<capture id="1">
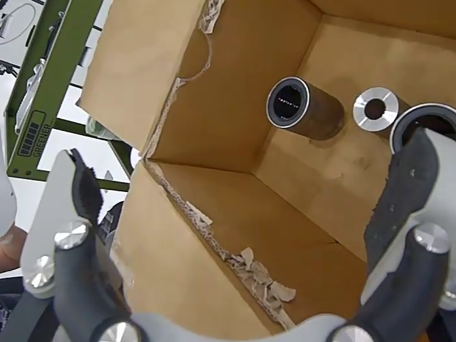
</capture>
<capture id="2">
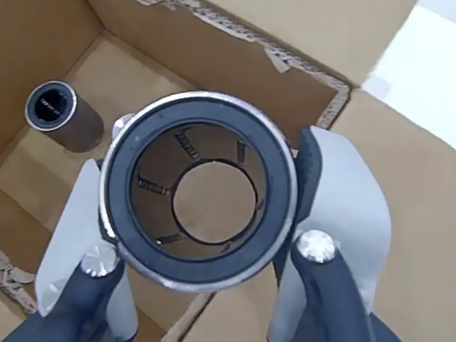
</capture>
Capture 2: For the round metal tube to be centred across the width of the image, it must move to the right.
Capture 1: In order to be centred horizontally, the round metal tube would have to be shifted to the left.
